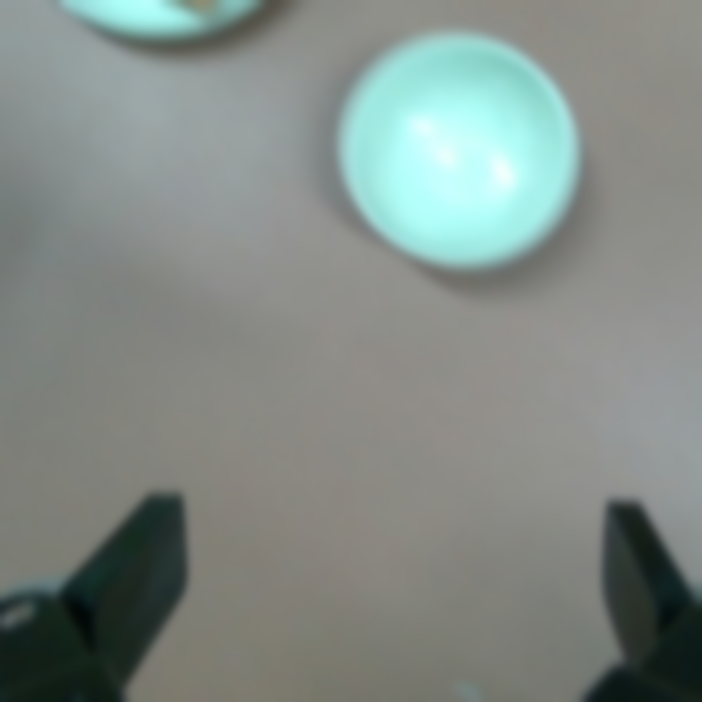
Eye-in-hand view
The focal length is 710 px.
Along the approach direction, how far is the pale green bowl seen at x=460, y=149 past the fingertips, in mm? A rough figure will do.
303
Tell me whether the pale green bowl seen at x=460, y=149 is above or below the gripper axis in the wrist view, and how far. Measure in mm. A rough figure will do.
up: 113
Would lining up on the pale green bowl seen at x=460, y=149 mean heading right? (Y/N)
Y.
